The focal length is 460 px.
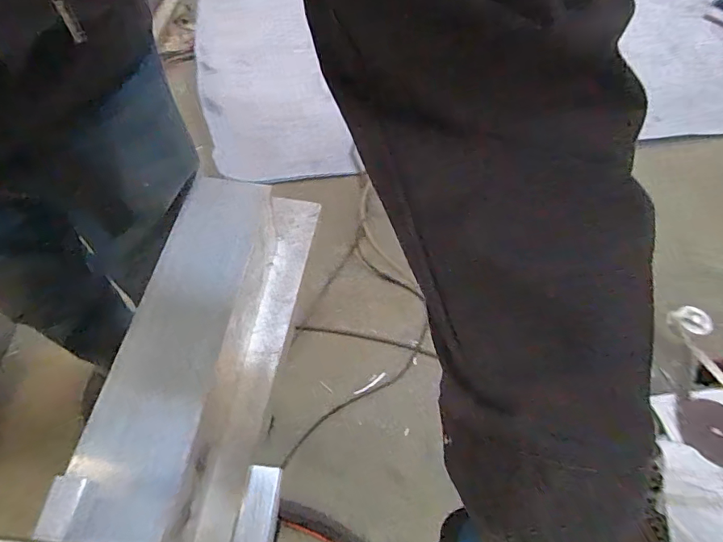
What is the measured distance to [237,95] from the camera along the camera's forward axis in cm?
160.4

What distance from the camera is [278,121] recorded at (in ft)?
5.206

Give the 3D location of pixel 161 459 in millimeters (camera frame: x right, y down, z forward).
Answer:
(-190, 179, 439)

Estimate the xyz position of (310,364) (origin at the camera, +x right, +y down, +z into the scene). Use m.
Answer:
(-0.128, 0.233, 1.160)

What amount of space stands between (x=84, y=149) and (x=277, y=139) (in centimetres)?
117.5

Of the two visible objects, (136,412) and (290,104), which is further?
(290,104)

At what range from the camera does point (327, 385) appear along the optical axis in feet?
3.714

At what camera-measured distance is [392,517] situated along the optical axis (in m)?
0.964

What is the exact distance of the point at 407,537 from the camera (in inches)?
36.91

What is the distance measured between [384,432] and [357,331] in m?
0.272

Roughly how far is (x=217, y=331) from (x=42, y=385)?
94.6 cm

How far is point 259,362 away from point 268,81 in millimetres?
1313

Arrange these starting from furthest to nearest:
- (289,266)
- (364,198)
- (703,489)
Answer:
(364,198), (703,489), (289,266)

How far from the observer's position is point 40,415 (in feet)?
3.644

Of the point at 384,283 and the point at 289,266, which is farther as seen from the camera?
the point at 384,283

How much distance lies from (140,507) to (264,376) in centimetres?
19.1

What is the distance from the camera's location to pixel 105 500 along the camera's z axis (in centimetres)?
40.7

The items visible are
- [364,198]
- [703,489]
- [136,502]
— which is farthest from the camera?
[364,198]

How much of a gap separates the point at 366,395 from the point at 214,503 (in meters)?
0.661

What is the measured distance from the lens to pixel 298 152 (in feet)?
5.085

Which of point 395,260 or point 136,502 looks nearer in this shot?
point 136,502

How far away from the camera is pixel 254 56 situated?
5.322ft

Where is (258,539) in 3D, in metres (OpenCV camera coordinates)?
(-0.071, 0.185, 0.319)
